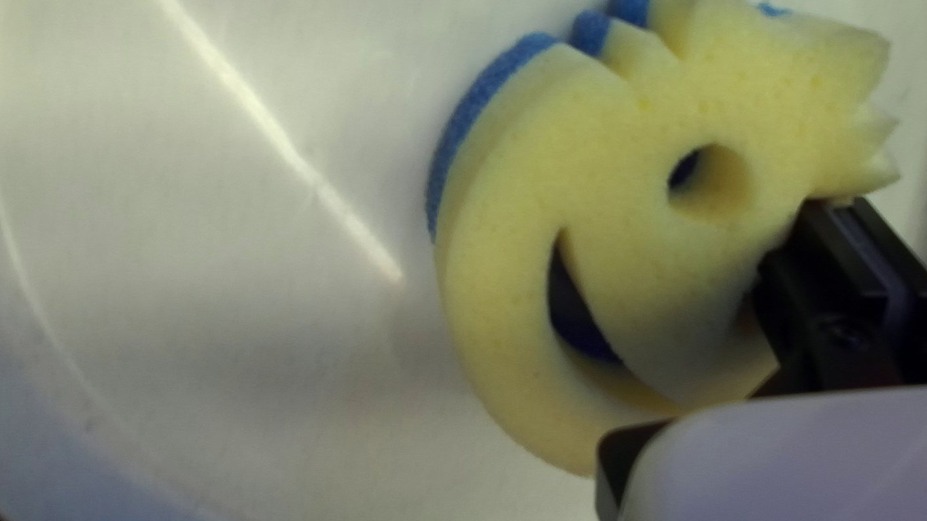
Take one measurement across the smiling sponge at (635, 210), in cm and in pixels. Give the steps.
Actual size ~ 9.6 cm
Edges: (498, 424), (763, 12)
Apparent size = sqrt((763 - 498)**2 + (424 - 12)**2) = 490 px
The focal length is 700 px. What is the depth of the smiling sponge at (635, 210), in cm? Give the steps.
Depth = focal length * actual size / apparent size = 700 * 9.6 / 490 = 13.7 cm
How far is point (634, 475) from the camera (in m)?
0.078
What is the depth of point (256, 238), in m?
0.156
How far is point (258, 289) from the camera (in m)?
0.161
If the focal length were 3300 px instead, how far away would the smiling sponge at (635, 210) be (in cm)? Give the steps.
Depth = focal length * actual size / apparent size = 3300 * 9.6 / 490 = 64.7 cm
